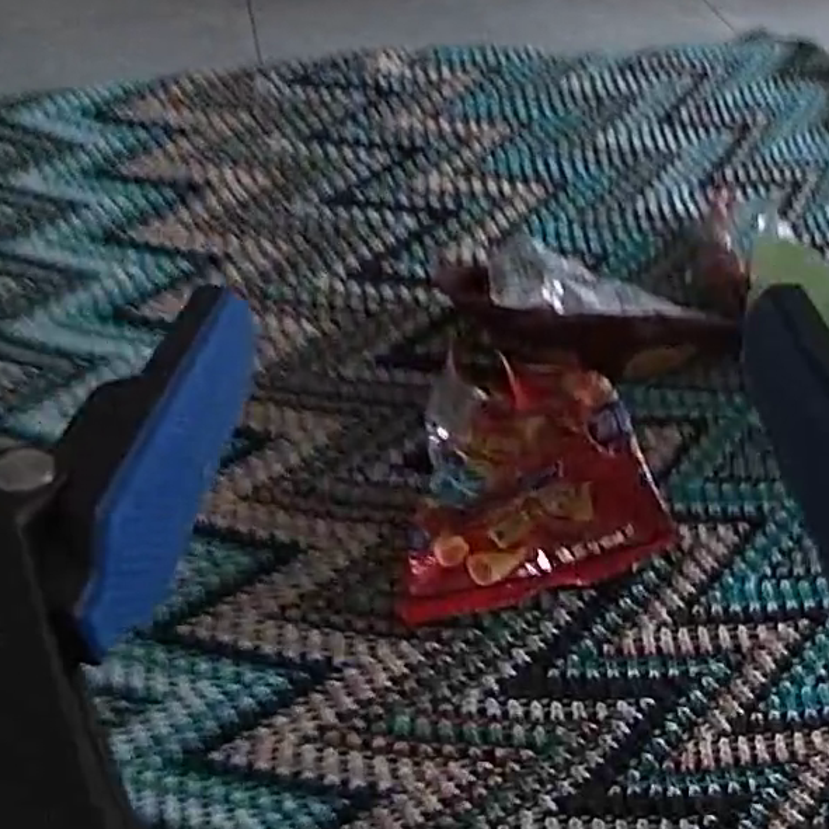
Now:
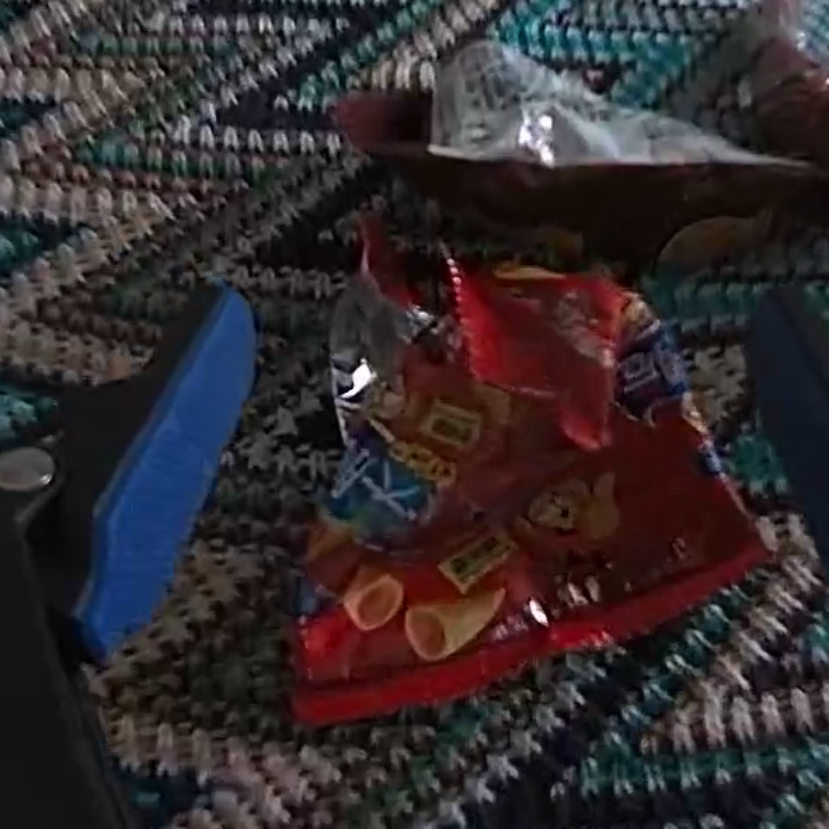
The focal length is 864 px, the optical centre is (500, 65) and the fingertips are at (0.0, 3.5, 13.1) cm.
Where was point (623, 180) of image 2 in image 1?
[602, 324]
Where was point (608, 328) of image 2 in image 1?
[591, 399]
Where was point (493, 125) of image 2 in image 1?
[528, 287]
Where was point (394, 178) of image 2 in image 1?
[461, 319]
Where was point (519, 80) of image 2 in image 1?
[543, 260]
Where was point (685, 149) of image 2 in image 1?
[642, 306]
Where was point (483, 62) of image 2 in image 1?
[520, 248]
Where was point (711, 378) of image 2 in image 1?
[654, 443]
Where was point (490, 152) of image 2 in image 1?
[526, 303]
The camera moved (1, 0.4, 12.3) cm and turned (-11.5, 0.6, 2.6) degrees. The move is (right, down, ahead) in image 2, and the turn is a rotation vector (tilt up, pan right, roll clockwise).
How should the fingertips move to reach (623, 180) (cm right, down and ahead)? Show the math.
Same point in image 1: (602, 324)
Lens distortion: too large to triangulate
Depth ~ 16.8 cm
Right of the camera = (x - centre x) * depth / focal length = (623 - 500) * 16.8 / 864 = 2.4 cm
Down from the camera = (y - centre y) * depth / focal length = (180 - 65) * 16.8 / 864 = 2.2 cm
From the fingertips = (right, down, depth) - fingertips = (2.4, 2.2, 16.8) - (0.0, 3.5, 13.1) = (2.4, -1.3, 3.7) cm
Would the fingertips close on that exact spot? no
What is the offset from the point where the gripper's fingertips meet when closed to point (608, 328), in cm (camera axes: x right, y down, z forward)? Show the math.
Same point in image 1: (591, 399)
Lens distortion: too large to triangulate
Depth ~ 13.6 cm
Right of the camera ~ 1.8 cm
Down from the camera ~ 4.3 cm
From the fingertips = (right, down, depth) - fingertips = (1.8, 4.3, 13.6) - (0.0, 3.5, 13.1) = (1.8, 0.8, 0.5) cm
Would the fingertips close on that exact spot? yes
